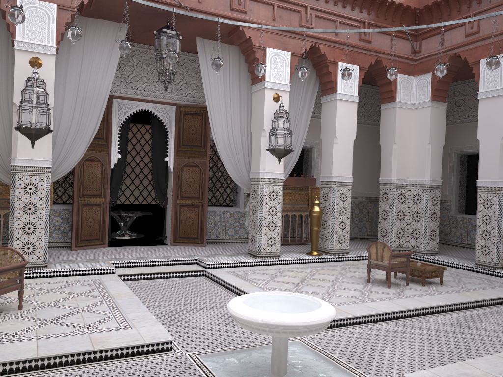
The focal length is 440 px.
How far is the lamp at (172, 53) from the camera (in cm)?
284.7
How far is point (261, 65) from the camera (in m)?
3.03
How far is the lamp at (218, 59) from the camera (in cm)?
298.1
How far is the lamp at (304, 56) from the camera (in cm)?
311.3
